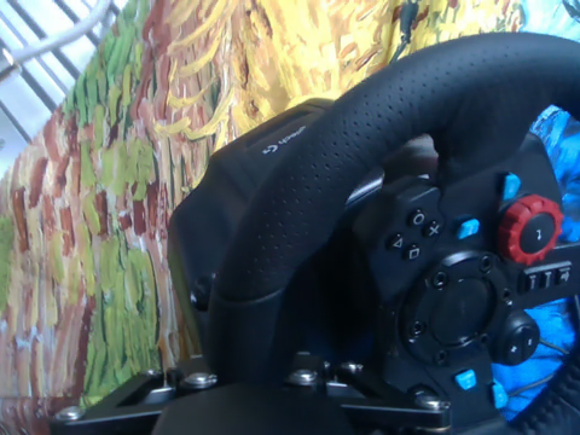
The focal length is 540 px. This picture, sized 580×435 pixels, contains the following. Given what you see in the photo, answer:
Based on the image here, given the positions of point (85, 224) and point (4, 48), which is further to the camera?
point (4, 48)

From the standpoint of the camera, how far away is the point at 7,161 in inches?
19.63

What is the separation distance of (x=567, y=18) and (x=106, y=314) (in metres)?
0.524

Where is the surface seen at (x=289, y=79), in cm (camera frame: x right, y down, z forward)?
(-0.1, -13.8, 54.2)

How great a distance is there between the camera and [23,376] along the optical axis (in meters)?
0.439

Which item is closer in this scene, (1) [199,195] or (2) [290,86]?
(1) [199,195]

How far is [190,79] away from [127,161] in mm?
108

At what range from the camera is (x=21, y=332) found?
452 millimetres

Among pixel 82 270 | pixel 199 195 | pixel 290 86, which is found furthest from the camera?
pixel 290 86

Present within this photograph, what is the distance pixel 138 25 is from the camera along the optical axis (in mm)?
581

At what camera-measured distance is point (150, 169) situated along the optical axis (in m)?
0.507

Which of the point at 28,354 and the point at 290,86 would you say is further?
the point at 290,86

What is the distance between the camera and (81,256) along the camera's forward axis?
0.475 metres

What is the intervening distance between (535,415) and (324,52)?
0.377 m

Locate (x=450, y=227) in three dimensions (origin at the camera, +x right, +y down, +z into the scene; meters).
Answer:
(0.074, 0.005, 0.256)

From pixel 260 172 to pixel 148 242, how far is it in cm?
15.8

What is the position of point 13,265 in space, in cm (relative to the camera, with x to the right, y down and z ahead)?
(-24.2, 4.2, 46.9)

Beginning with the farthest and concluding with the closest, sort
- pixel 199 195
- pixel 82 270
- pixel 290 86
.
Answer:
pixel 290 86
pixel 82 270
pixel 199 195

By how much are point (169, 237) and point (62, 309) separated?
126mm

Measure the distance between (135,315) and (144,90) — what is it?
23.1 centimetres

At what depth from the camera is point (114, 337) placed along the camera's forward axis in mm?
448

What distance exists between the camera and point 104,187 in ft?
1.647

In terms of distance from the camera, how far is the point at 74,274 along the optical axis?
18.45 inches
